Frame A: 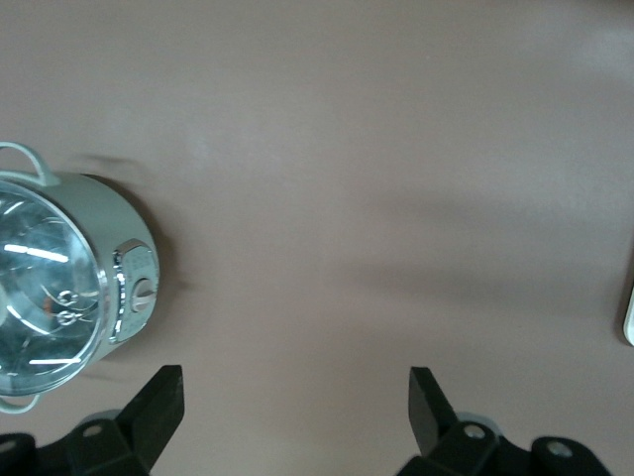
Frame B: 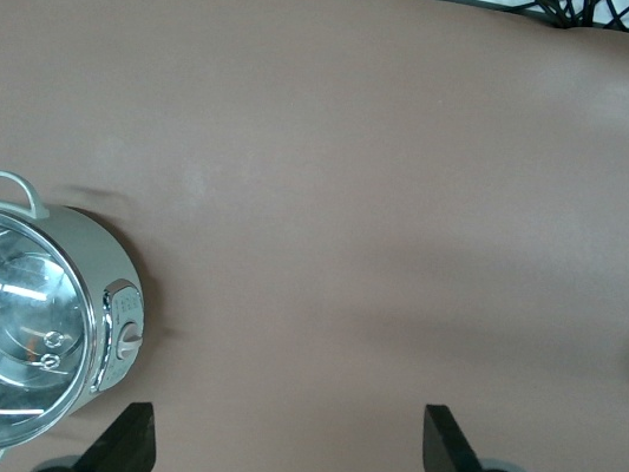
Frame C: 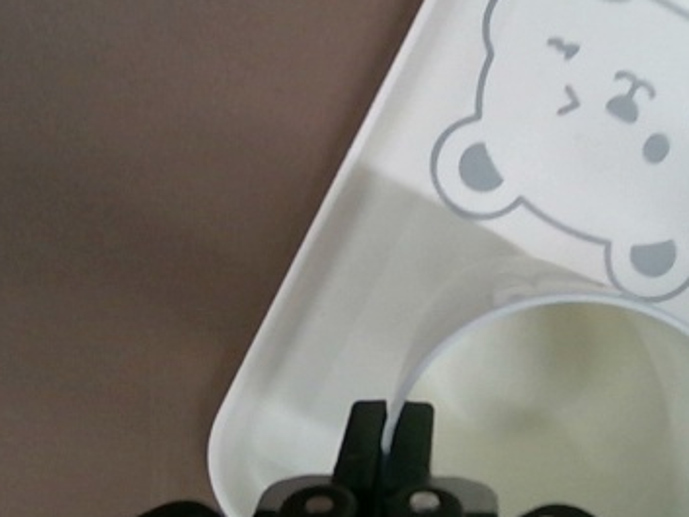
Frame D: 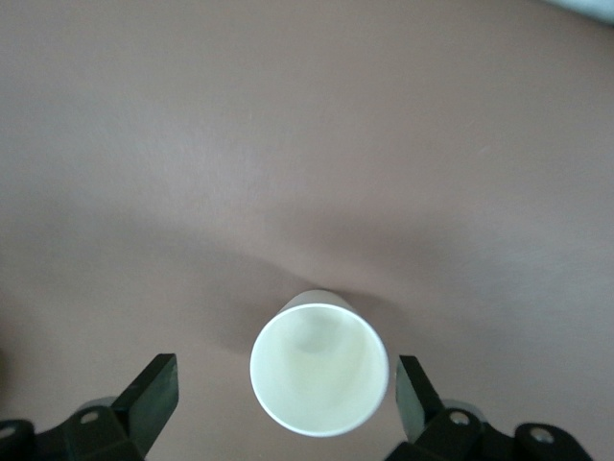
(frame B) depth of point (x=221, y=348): 570 millimeters
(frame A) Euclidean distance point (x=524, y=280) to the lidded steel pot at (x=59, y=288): 604 millimeters
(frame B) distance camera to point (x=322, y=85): 553 millimeters
